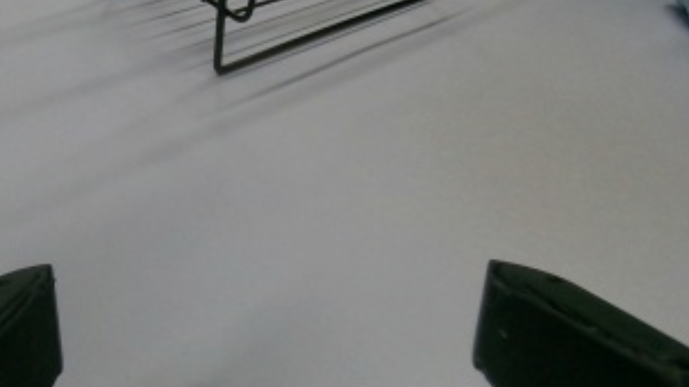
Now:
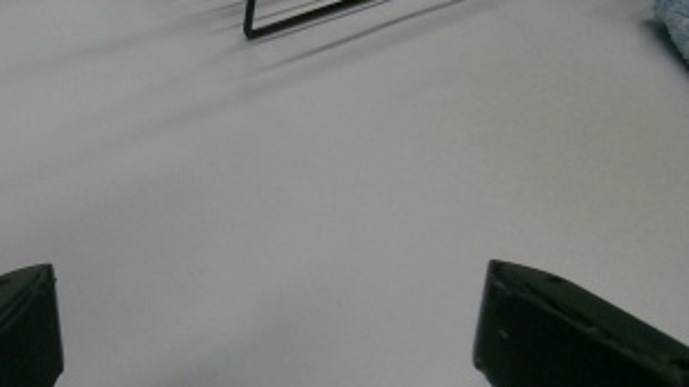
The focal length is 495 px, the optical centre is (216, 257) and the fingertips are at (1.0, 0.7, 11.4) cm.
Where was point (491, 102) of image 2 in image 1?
[458, 124]
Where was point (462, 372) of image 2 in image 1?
[458, 381]
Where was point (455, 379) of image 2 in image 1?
out of view
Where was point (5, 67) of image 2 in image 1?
out of view
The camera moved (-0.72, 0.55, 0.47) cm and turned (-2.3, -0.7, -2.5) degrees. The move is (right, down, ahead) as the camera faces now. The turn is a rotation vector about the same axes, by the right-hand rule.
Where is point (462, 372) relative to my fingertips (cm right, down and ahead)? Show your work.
Match in image 1: (458, 381)
Lens distortion: small
Corrected for the turn = (458, 381) rotated by (2.3, 0.7, 2.5) degrees = (458, 371)
Parallax in x = 458 - 462 = -4 px, too small to triangulate
Depth by eye ≈ 15.5 cm
Right of the camera = (x - centre x) * depth / focal length = (462 - 216) * 15.5 / 495 = 7.7 cm
Down from the camera = (y - centre y) * depth / focal length = (372 - 257) * 15.5 / 495 = 3.6 cm
From the fingertips = (right, down, depth) - fingertips = (7.7, 3.6, 15.5) - (1.0, 0.7, 11.4) = (6.7, 2.9, 4.1) cm
Is that point where the fingertips would close? no
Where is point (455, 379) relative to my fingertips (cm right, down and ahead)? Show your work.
Match in image 1: out of view, so can't triangulate
Depth by eye ≈ 15.4 cm
Right of the camera = (x - centre x) * depth / focal length = (455 - 216) * 15.4 / 495 = 7.4 cm
Down from the camera = (y - centre y) * depth / focal length = (379 - 257) * 15.4 / 495 = 3.8 cm
From the fingertips = (right, down, depth) - fingertips = (7.4, 3.8, 15.4) - (1.0, 0.7, 11.4) = (6.4, 3.1, 4.0) cm
Is that point where the fingertips would close? no
